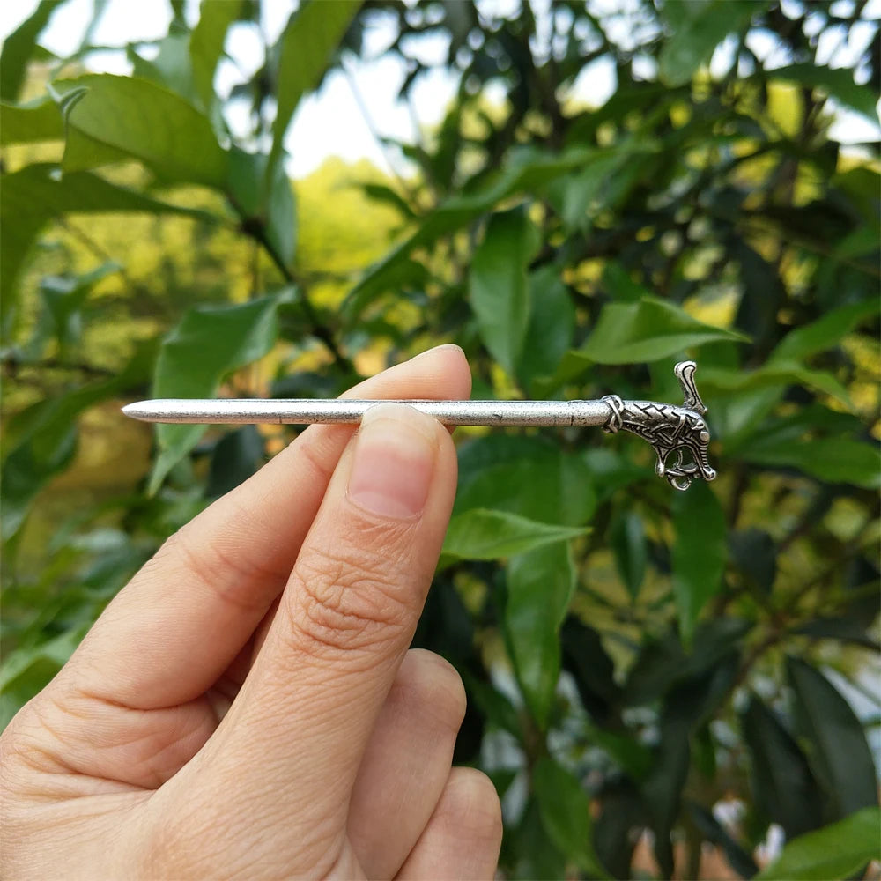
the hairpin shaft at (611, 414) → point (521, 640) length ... 38 mm
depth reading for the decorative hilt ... 164 mm
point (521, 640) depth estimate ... 164 mm
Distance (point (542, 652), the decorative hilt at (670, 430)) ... 40 mm
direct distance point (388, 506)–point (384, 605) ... 14 mm
